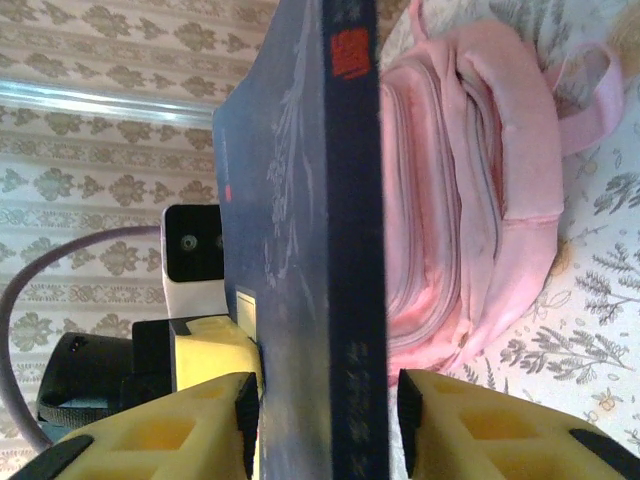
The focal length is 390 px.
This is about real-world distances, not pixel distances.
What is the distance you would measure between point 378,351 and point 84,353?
0.243 m

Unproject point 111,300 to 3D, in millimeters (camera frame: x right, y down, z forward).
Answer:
(-406, 117, 744)

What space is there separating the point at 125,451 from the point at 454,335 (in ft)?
0.885

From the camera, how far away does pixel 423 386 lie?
0.079 m

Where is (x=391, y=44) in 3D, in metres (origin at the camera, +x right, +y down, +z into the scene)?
(0.103, -0.293, 0.584)

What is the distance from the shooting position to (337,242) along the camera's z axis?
6.1cm

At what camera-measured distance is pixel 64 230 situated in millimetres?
748

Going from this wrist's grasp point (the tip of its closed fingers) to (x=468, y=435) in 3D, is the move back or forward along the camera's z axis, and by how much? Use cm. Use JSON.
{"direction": "back", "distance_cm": 3.2}

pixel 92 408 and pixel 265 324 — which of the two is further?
pixel 92 408

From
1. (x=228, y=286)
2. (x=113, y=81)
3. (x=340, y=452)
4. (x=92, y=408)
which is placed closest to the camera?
(x=340, y=452)

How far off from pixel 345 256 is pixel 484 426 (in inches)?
1.70

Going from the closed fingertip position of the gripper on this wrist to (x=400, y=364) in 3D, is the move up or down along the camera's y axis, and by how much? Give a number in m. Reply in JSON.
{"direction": "down", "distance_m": 0.069}

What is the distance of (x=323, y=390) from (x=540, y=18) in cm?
35.3

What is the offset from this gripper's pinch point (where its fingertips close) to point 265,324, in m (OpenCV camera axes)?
(-0.017, -0.012, 0.017)

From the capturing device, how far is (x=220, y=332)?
0.485 feet

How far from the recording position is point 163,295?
2.528ft

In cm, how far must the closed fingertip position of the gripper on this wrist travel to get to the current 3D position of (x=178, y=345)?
6.9

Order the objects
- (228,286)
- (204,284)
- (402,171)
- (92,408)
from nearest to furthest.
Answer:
(228,286) < (204,284) < (92,408) < (402,171)

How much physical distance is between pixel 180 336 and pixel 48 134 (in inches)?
33.35

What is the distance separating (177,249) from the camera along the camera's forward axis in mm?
201

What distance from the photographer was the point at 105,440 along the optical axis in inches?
2.43

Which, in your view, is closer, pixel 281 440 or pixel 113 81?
pixel 281 440

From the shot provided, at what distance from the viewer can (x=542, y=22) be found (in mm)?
300

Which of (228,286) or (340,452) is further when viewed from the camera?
(228,286)

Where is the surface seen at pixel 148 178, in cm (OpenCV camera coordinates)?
(-36.4, -12.8, 81.2)

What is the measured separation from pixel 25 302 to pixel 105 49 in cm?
47.7

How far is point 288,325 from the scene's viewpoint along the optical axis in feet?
0.285
